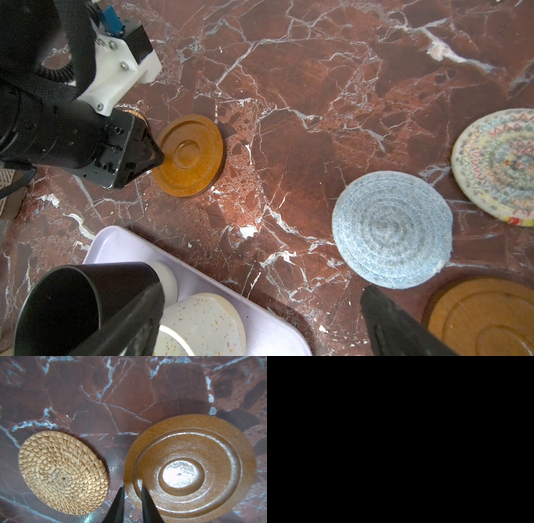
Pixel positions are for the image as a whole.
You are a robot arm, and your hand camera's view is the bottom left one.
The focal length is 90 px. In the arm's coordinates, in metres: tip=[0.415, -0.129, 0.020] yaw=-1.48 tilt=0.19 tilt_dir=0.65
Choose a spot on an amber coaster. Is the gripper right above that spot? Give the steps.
Amber coaster: at (188, 469)
Where the gripper would land: (132, 492)
Error right in the picture ~ 0.051 m
Error up in the picture ~ 0.027 m
Picture right, in the arm's axes = (cos(yaw), sin(yaw)) = (cos(-1.48), sin(-1.48)) = (0.091, -0.996)
Picture up, in the arm's axes = (-sin(yaw), cos(yaw)) = (0.996, 0.091)
Move = error right * picture right + error up * picture up = 0.051 * (0.091, -0.996) + 0.027 * (0.996, 0.091) = (0.032, -0.048) m
Goal = tip + move = (0.415, -0.129) + (0.032, -0.048) = (0.447, -0.177) m
Distance to move = sqrt(0.032**2 + (-0.048)**2) = 0.058 m
Lined up (within 0.02 m)? 0.058 >= 0.02, so no
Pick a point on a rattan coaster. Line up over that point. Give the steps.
Rattan coaster: at (61, 471)
Where the gripper would land: (132, 492)
Error right in the picture ~ -0.079 m
Error up in the picture ~ 0.013 m
Picture right, in the arm's axes = (cos(yaw), sin(yaw)) = (cos(-1.48), sin(-1.48)) = (0.091, -0.996)
Picture up, in the arm's axes = (-sin(yaw), cos(yaw)) = (0.996, 0.091)
Move = error right * picture right + error up * picture up = -0.079 * (0.091, -0.996) + 0.013 * (0.996, 0.091) = (0.006, 0.080) m
Goal = tip + move = (0.415, -0.129) + (0.006, 0.080) = (0.421, -0.049) m
Distance to move = sqrt(0.006**2 + 0.080**2) = 0.080 m
Lined up before moving (within 0.02 m)? 0.080 >= 0.02, so no
